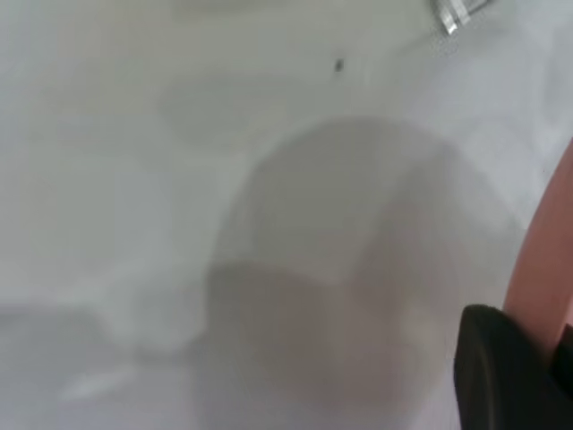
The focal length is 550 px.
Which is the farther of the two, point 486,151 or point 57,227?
point 486,151

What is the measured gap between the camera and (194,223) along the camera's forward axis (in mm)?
208

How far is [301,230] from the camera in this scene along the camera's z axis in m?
0.230

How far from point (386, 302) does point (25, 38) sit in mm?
176

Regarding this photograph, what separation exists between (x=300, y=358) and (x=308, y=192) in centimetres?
7.0

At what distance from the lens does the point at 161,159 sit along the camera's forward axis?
0.204 metres

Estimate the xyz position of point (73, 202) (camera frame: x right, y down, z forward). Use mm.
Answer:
(-74, -7, 188)

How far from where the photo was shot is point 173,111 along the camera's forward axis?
0.209 meters

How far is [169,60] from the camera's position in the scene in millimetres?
211

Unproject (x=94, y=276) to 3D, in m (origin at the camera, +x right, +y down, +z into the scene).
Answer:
(-0.068, 0.019, 0.188)

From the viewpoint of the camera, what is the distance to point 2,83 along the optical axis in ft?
0.597

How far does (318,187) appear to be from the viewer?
23.7 centimetres

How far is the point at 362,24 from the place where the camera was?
0.862ft

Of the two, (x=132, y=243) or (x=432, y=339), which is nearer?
(x=132, y=243)

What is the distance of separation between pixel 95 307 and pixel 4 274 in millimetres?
30

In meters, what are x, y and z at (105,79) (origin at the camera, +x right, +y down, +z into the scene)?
(-0.067, -0.051, 0.198)

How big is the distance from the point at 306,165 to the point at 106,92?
0.085 meters

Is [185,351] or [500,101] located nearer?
[185,351]

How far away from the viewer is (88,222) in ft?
0.621

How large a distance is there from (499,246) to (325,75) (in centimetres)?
13.0

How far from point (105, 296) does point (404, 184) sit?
145mm
